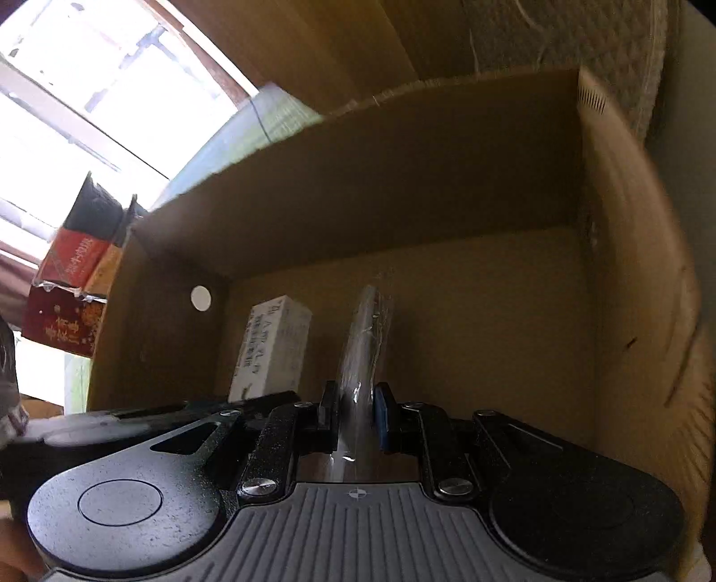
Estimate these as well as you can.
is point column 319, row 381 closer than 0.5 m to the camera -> yes
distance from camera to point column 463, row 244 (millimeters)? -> 240 mm, roughly.
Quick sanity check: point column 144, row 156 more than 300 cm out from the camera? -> no
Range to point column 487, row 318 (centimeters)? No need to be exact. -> About 22 cm.
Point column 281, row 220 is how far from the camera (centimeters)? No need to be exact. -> I'd estimate 24 cm.
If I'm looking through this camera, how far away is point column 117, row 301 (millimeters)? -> Maybe 237 mm.
